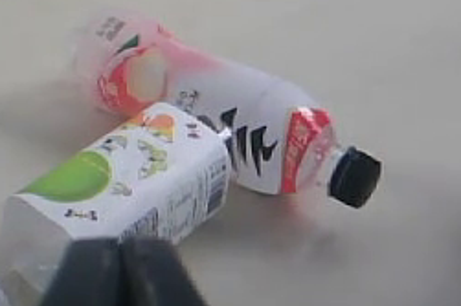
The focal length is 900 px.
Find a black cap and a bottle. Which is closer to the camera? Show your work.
Black cap: at (357, 169), depth ≈ 49.9 cm
Bottle: at (133, 66), depth ≈ 54.9 cm
Comparison: 49.9 < 54.9
Answer: black cap
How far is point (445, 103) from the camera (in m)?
0.617
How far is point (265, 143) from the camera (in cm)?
50.1
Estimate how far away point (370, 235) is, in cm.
51.2
